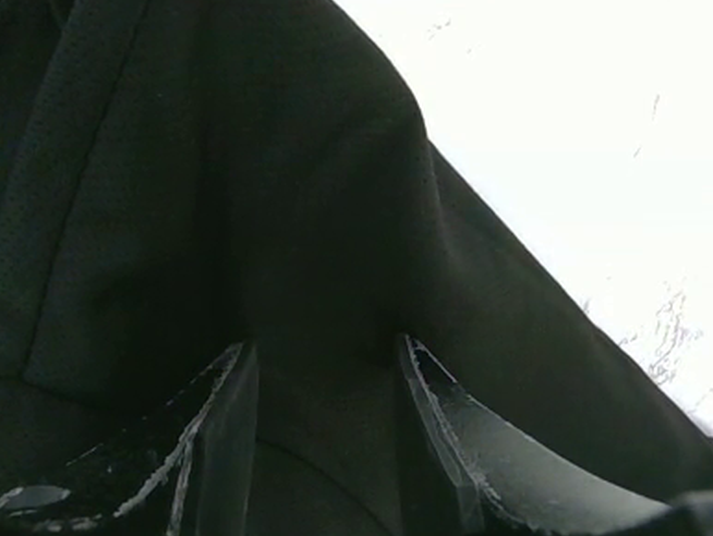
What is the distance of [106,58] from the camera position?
0.12 meters

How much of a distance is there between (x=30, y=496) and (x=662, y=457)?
0.19m

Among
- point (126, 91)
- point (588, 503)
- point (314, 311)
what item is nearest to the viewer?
point (588, 503)

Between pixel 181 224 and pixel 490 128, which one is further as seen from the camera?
pixel 490 128

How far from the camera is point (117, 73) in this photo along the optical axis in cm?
11.7

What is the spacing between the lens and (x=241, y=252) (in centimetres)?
13.9

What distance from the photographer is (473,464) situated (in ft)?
0.28

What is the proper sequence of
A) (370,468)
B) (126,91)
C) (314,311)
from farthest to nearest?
(370,468), (314,311), (126,91)

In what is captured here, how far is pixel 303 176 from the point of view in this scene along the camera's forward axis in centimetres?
13.7

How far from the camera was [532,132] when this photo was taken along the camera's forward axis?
17.0 cm

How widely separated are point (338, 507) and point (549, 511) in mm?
113

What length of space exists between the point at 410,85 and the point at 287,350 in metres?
0.06

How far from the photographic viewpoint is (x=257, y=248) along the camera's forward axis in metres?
0.14

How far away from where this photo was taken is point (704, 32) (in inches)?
7.34

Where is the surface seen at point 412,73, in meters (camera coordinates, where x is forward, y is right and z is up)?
(0.149, 0.011, 0.040)

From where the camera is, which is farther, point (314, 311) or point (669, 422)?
point (669, 422)

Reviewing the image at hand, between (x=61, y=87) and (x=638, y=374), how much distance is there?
0.16 m

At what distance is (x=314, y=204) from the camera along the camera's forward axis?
139mm

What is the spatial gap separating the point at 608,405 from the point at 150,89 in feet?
0.47

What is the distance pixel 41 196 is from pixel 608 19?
5.14 inches

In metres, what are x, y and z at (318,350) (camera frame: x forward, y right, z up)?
(0.154, -0.008, -0.017)

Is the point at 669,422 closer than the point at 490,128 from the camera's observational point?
No

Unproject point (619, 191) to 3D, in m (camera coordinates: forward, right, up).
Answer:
(0.191, 0.068, 0.020)
